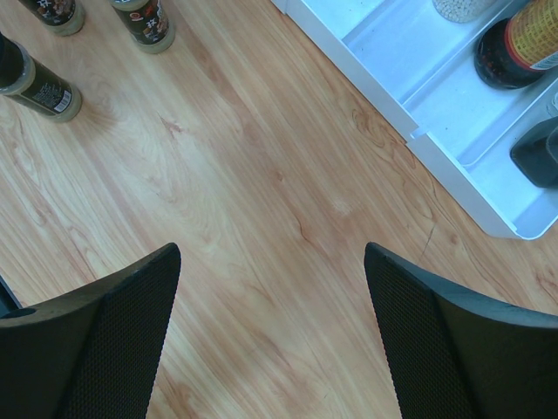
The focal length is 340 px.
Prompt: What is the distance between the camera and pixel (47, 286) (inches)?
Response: 12

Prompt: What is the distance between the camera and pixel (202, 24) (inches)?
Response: 13

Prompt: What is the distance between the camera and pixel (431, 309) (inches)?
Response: 4

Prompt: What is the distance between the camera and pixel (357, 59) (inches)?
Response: 11

